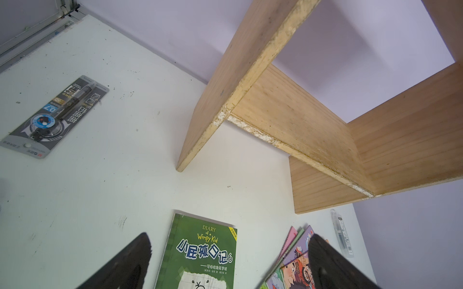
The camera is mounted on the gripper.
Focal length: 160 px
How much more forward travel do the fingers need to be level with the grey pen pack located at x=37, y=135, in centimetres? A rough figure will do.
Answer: 19 centimetres.
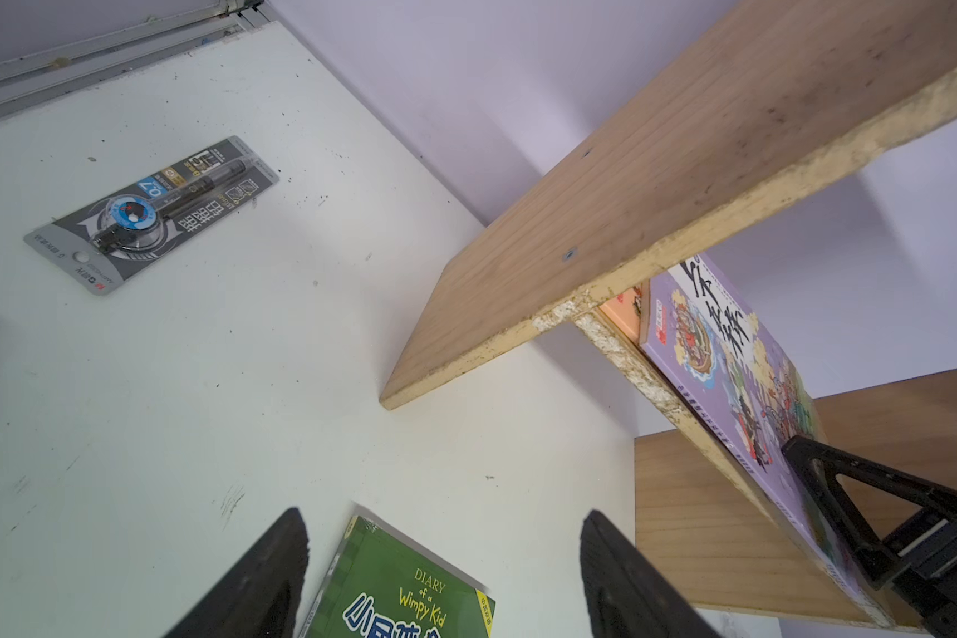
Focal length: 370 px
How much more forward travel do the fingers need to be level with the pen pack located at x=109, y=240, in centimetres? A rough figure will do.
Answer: 20 centimetres.
